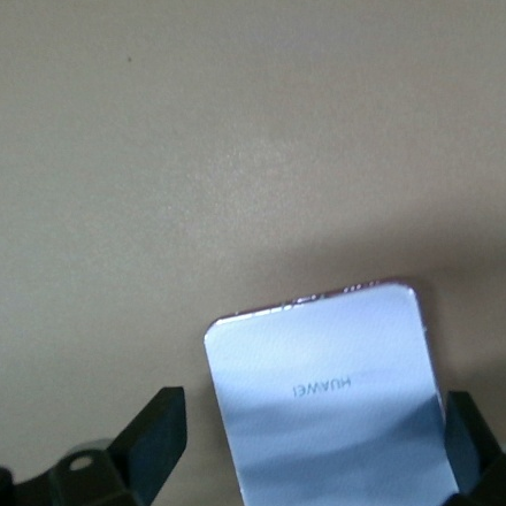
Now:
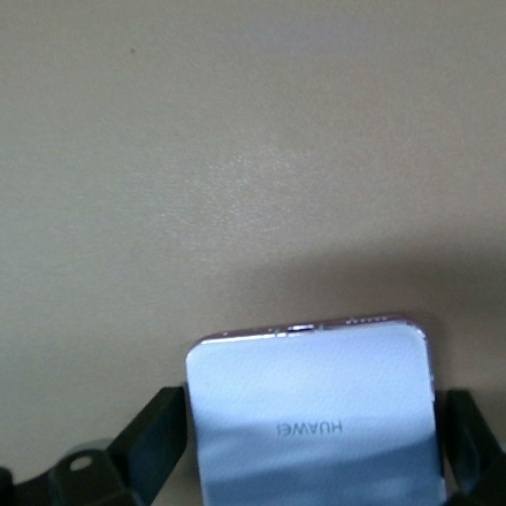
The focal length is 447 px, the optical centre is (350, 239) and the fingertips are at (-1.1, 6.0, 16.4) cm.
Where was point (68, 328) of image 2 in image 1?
[91, 316]
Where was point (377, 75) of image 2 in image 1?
[355, 66]
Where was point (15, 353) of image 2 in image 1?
[47, 341]
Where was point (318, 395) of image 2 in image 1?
[326, 356]
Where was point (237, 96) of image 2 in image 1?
[228, 94]
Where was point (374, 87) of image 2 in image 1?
[352, 78]
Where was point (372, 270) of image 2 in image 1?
[363, 244]
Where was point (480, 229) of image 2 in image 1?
[458, 200]
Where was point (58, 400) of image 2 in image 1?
[88, 381]
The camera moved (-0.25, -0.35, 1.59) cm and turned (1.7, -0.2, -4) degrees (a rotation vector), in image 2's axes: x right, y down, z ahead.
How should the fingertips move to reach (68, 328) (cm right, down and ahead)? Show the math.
Same point in image 1: (91, 316)
Lens distortion: small
Without the rotation = (91, 316) rotated by (-1.7, 0.2, 4) degrees = (87, 311)
Disparity in x = 87 − 68 = 19 px
Pixels from centre = 87 − 350 = -263 px
Depth = (focal length × move right − pixels from centre × move ahead) ÷ disparity = (447 × (-0.25) − (-263) × 1.59) ÷ 19 = (-111.75 − (-418.17)) ÷ 19 = 306.42 ÷ 19 = 16.1 cm
Right of the camera = (x − centre x) × depth ÷ focal length = (68 − 350) × 16.1 ÷ 447 = -10.2 cm
Down from the camera = (y − centre y) × depth ÷ focal length = (328 − 239) × 16.1 ÷ 447 = 3.2 cm
From the fingertips = (right, down, depth) − fingertips = (-10.2, 3.2, 16.1) − (-1.1, 6.0, 16.4) = (-9.1, -2.8, -0.3) cm
Between the fingers? no
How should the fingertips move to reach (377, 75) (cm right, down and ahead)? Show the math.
Same point in image 1: (355, 66)
Lens distortion: small
Without the rotation = (355, 66) rotated by (-1.7, 0.2, 4) degrees = (368, 82)
Disparity in x = 368 − 377 = -9 px, too small to triangulate
Depth ≈ 14.9 cm
Right of the camera = (x − centre x) × depth ÷ focal length = (377 − 350) × 14.9 ÷ 447 = 0.9 cm
Down from the camera = (y − centre y) × depth ÷ focal length = (75 − 239) × 14.9 ÷ 447 = -5.5 cm
From the fingertips = (right, down, depth) − fingertips = (0.9, -5.5, 14.9) − (-1.1, 6.0, 16.4) = (2.0, -11.5, -1.5) cm
Between the fingers? no
